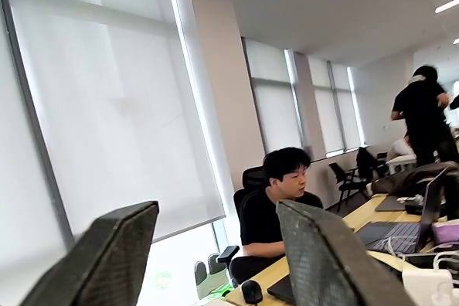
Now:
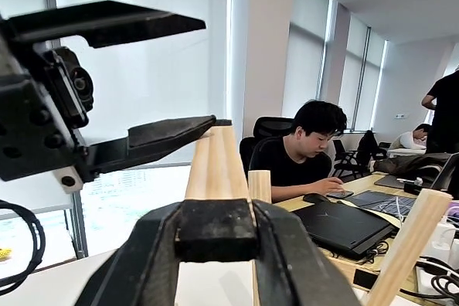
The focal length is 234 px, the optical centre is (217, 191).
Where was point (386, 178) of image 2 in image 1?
[386, 200]
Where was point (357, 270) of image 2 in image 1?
out of view
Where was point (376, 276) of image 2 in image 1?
out of view
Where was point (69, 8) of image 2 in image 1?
moved
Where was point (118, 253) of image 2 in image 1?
on the gripper
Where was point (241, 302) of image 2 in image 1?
out of view
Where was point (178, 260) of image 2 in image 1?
on the gripper
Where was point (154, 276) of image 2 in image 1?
on the gripper
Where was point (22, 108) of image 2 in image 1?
moved
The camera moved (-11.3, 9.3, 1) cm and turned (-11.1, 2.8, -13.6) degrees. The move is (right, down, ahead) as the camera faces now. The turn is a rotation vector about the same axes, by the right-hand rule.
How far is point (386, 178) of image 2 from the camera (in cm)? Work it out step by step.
Match in image 1: (386, 200)
Lens distortion: small
Without the rotation = (386, 200) rotated by (11.1, -2.8, 13.6) degrees = (367, 192)
Parallax in x = 367 - 386 = -19 px
Pixels from centre = 367 - 217 = 150 px
Depth = (focal length · move right - pixels from centre · move ahead) / parallax = (234 · (-11.3) - 150 · 1) / (-19) = (-2644.2 - 150) / (-19) = -2794.2 / (-19) = 147.1 cm
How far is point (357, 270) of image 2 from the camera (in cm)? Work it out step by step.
Match in image 1: out of view, so can't triangulate
Depth ≈ 25.5 cm
